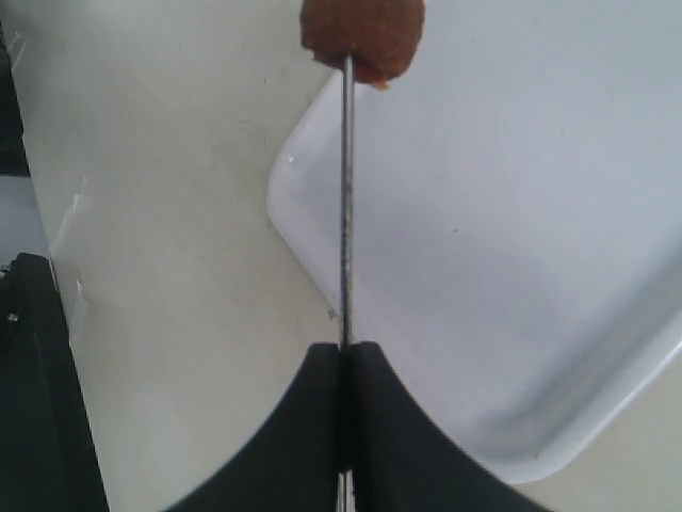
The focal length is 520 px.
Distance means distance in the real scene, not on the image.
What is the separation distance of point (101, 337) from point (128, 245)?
67 mm

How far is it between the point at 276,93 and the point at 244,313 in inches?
5.24

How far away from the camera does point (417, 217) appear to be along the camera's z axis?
213 mm

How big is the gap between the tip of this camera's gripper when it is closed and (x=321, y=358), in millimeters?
18

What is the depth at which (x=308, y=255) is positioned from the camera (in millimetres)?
248

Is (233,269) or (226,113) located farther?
(226,113)

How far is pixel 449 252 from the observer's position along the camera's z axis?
198mm

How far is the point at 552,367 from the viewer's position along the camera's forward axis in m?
0.161

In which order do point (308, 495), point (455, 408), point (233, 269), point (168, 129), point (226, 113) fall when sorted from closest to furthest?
point (308, 495), point (455, 408), point (233, 269), point (226, 113), point (168, 129)

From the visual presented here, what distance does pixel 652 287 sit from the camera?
15.0 centimetres

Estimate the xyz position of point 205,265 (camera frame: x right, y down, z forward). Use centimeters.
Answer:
(-8.0, 1.8, 31.2)

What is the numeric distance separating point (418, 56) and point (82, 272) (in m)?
0.330

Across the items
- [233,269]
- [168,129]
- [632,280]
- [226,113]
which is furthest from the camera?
[168,129]

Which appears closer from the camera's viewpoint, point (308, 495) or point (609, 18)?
point (308, 495)

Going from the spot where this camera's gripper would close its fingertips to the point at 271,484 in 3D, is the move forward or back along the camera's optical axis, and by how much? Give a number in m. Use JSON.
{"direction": "back", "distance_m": 0.054}

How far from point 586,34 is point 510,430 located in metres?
0.137

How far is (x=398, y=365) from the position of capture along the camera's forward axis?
199mm

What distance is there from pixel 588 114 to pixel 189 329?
231 mm

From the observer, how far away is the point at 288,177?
272mm

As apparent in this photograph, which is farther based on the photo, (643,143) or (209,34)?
(209,34)

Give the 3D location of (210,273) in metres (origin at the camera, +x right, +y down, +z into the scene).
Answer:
(-0.075, 0.022, 0.306)

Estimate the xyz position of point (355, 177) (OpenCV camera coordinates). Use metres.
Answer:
(0.007, -0.027, 0.244)

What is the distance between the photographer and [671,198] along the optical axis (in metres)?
0.153

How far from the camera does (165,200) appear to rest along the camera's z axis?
1.220ft

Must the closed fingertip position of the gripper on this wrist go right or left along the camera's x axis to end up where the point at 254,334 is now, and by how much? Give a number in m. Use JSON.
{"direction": "left", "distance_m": 0.044}

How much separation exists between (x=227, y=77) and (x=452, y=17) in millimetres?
184

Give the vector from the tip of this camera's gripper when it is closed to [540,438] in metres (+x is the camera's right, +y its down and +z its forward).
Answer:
(0.058, 0.027, 0.037)
